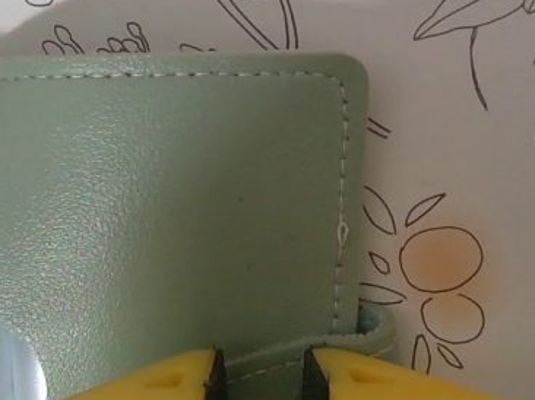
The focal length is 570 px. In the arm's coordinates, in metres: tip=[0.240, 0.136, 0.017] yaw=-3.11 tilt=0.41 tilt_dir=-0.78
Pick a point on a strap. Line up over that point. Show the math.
Strap: pixel (260, 383)
Going straight down, the gripper lands at: (267, 374)
Offset right in the picture ≈ 0.000 m
Offset up in the picture ≈ -0.001 m
Picture right, in the arm's axes = (cos(yaw), sin(yaw)) = (cos(-3.11), sin(-3.11)) = (-1.000, -0.032)
Picture up, in the arm's axes = (-sin(yaw), cos(yaw)) = (0.032, -1.000)
Move = offset right × picture right + offset up × picture up = 0.000 × (-1.000, -0.032) + (-0.001) × (0.032, -1.000) = (0.000, 0.001) m
Goal = tip + move = (0.240, 0.136) + (0.000, 0.001) = (0.240, 0.137) m
Length of the move = √(0.000² + 0.001²) = 0.001 m
Lined up before the move (within 0.02 m)? 0.001 < 0.02, so yes
